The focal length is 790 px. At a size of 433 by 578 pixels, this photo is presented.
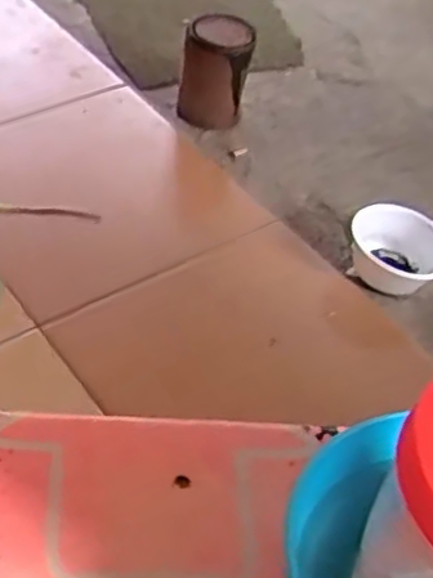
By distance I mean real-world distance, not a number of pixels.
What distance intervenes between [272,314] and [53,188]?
0.399 m

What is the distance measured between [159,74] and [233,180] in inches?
11.48

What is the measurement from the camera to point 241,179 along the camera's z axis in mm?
1294

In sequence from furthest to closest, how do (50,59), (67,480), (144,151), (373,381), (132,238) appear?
(50,59)
(144,151)
(132,238)
(373,381)
(67,480)

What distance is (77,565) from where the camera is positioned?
14.08 inches

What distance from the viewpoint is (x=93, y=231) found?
1124mm

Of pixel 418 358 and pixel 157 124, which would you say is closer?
pixel 418 358

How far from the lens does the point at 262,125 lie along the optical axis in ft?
4.588

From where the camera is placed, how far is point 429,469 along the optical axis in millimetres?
255

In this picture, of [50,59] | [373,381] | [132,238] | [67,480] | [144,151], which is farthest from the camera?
[50,59]

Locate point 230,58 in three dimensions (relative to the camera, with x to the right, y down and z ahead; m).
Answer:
(0.020, -0.367, 1.272)

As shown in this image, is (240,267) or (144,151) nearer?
(240,267)

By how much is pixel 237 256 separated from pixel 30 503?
774 mm

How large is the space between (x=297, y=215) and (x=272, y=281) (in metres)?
0.187

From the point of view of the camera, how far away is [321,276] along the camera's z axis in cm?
112.0

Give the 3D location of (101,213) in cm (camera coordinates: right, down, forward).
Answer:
(-17.0, -11.2, 115.8)

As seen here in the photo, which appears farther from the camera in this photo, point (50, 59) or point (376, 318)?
point (50, 59)

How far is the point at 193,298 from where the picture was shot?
106.0 cm

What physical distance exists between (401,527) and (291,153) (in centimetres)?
104.0

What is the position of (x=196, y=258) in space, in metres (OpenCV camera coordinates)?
(-0.029, -0.043, 1.115)

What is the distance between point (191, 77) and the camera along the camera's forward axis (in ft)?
4.282

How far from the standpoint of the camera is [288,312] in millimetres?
1074

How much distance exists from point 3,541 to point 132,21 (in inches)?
52.33
